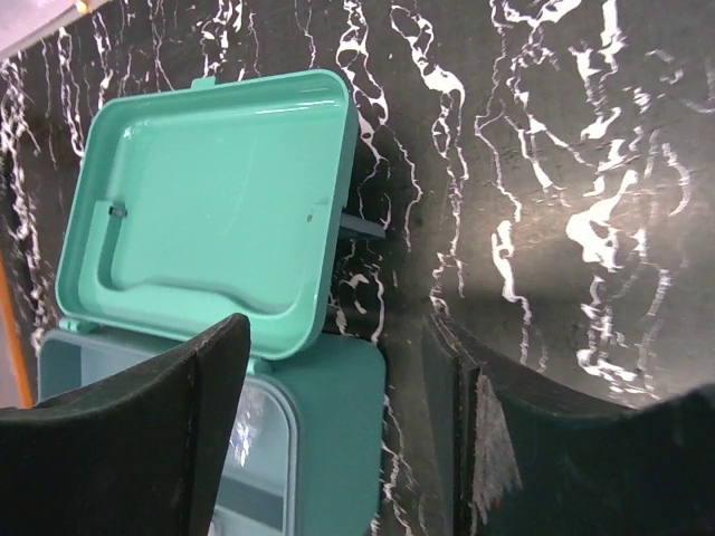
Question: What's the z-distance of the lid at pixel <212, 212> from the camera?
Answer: 28.6 centimetres

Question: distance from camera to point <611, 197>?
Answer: 25.5 centimetres

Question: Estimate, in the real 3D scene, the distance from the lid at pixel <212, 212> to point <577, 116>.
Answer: 23.3 centimetres

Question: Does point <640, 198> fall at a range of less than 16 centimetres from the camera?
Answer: No

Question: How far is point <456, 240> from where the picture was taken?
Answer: 29.7 centimetres

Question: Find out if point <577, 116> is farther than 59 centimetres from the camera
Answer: No

